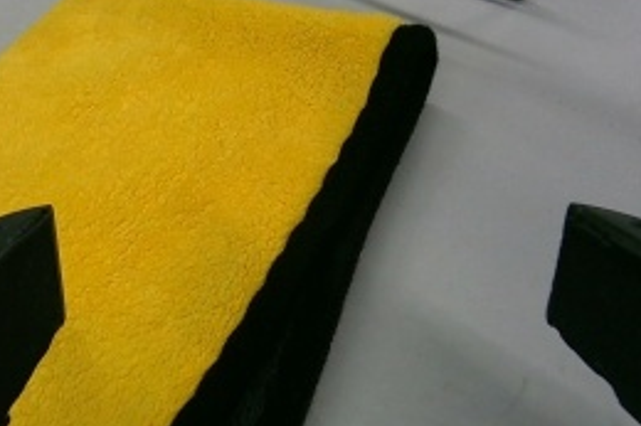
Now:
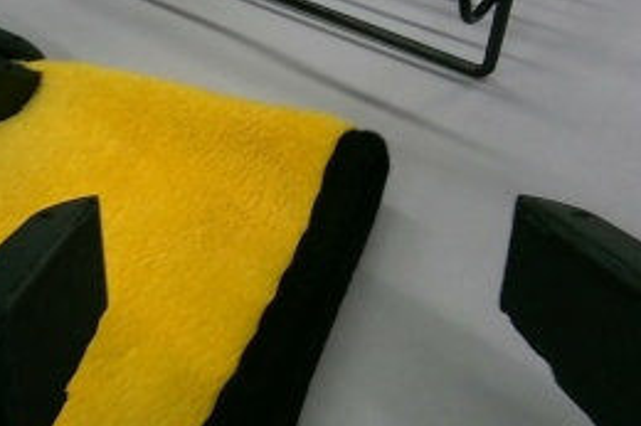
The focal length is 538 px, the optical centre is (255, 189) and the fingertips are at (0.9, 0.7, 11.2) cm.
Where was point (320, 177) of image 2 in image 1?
[377, 63]
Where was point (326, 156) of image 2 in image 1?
[382, 45]
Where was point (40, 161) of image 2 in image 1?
[113, 69]
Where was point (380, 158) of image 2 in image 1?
[431, 49]
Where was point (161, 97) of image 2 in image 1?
[228, 6]
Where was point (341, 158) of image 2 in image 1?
[396, 47]
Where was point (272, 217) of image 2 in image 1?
[332, 102]
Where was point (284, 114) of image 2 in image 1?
[343, 14]
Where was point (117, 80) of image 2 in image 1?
out of view
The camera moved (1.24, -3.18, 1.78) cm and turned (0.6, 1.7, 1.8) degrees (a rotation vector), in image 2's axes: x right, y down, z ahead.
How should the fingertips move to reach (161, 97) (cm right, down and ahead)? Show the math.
Match in image 1: (228, 6)
Lens distortion: small
Without the rotation = (228, 6) rotated by (-0.6, -1.7, -1.8) degrees = (206, 13)
Parallax in y = 13 - 97 = -84 px
Pixels from centre = 13 - 189 = -176 px
Depth = (focal length * move down - pixels from centre * move ahead) / parallax = (538 * (-3.18) - (-176) * 1.78) / (-84) = (-1710.84 - (-313.28)) / (-84) = -1397.56 / (-84) = 16.6 cm
Right of the camera = (x - centre x) * depth / focal length = (161 - 255) * 16.6 / 538 = -2.9 cm
Down from the camera = (y - centre y) * depth / focal length = (97 - 189) * 16.6 / 538 = -2.8 cm
From the fingertips = (right, down, depth) - fingertips = (-2.9, -2.8, 16.6) - (0.9, 0.7, 11.2) = (-3.8, -3.5, 5.4) cm
Between the fingers? no
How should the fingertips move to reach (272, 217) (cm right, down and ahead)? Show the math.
Match in image 1: (332, 102)
Lens distortion: small
Without the rotation = (332, 102) rotated by (-0.6, -1.7, -1.8) degrees = (313, 106)
Parallax in y = 106 - 217 = -111 px
Pixels from centre = 106 - 189 = -83 px
Depth = (focal length * move down - pixels from centre * move ahead) / parallax = (538 * (-3.18) - (-83) * 1.78) / (-111) = (-1710.84 - (-147.74)) / (-111) = -1563.1 / (-111) = 14.1 cm
Right of the camera = (x - centre x) * depth / focal length = (272 - 255) * 14.1 / 538 = 0.4 cm
Down from the camera = (y - centre y) * depth / focal length = (217 - 189) * 14.1 / 538 = 0.7 cm
From the fingertips = (right, down, depth) - fingertips = (0.4, 0.7, 14.1) - (0.9, 0.7, 11.2) = (-0.5, 0.0, 2.9) cm
Between the fingers? no
